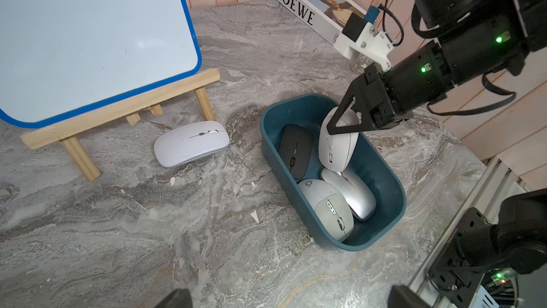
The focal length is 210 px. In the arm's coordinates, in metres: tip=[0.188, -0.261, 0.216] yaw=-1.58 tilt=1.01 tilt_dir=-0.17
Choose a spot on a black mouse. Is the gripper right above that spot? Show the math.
Black mouse: pixel (296, 140)
Spot straight below the gripper: (252, 299)
Gap right in the image ≈ 0.055 m
Gap up in the image ≈ 0.229 m
Image right, in the arm's axes = (cos(yaw), sin(yaw)) = (cos(-1.58), sin(-1.58)) = (-0.009, -1.000)
Image up, in the arm's axes = (-sin(yaw), cos(yaw)) = (1.000, -0.009)
Move = gap right × image right + gap up × image up = 0.055 × (-0.009, -1.000) + 0.229 × (1.000, -0.009) = (0.229, -0.057) m
Target = tip + move = (0.188, -0.261) + (0.229, -0.057) = (0.417, -0.318) m
Length of the move = √(0.229² + (-0.057)²) = 0.236 m
Lined up (within 0.02 m)? 0.236 ≥ 0.02, so no
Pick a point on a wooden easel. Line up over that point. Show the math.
Wooden easel: pixel (62, 132)
Spot straight below the gripper: (252, 299)
Gap right in the image ≈ -0.217 m
Gap up in the image ≈ 0.143 m
Image right, in the arm's axes = (cos(yaw), sin(yaw)) = (cos(-1.58), sin(-1.58)) = (-0.009, -1.000)
Image up, in the arm's axes = (-sin(yaw), cos(yaw)) = (1.000, -0.009)
Move = gap right × image right + gap up × image up = -0.217 × (-0.009, -1.000) + 0.143 × (1.000, -0.009) = (0.145, 0.216) m
Target = tip + move = (0.188, -0.261) + (0.145, 0.216) = (0.333, -0.045) m
Length of the move = √(0.145² + 0.216²) = 0.260 m
Lined up already (within 0.02 m)? 0.260 ≥ 0.02, so no
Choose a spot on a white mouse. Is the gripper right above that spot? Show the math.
White mouse: pixel (196, 140)
Spot straight below the gripper: (252, 299)
Gap right in the image ≈ -0.104 m
Gap up in the image ≈ 0.197 m
Image right, in the arm's axes = (cos(yaw), sin(yaw)) = (cos(-1.58), sin(-1.58)) = (-0.009, -1.000)
Image up, in the arm's axes = (-sin(yaw), cos(yaw)) = (1.000, -0.009)
Move = gap right × image right + gap up × image up = -0.104 × (-0.009, -1.000) + 0.197 × (1.000, -0.009) = (0.198, 0.102) m
Target = tip + move = (0.188, -0.261) + (0.198, 0.102) = (0.386, -0.159) m
Length of the move = √(0.198² + 0.102²) = 0.223 m
Lined up (within 0.02 m)? 0.223 ≥ 0.02, so no
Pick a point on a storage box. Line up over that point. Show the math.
Storage box: pixel (304, 111)
Spot straight below the gripper: (252, 299)
Gap right in the image ≈ 0.068 m
Gap up in the image ≈ 0.285 m
Image right, in the arm's axes = (cos(yaw), sin(yaw)) = (cos(-1.58), sin(-1.58)) = (-0.009, -1.000)
Image up, in the arm's axes = (-sin(yaw), cos(yaw)) = (1.000, -0.009)
Move = gap right × image right + gap up × image up = 0.068 × (-0.009, -1.000) + 0.285 × (1.000, -0.009) = (0.284, -0.071) m
Target = tip + move = (0.188, -0.261) + (0.284, -0.071) = (0.472, -0.332) m
Length of the move = √(0.284² + (-0.071)²) = 0.293 m
Lined up already (within 0.02 m)? 0.293 ≥ 0.02, so no
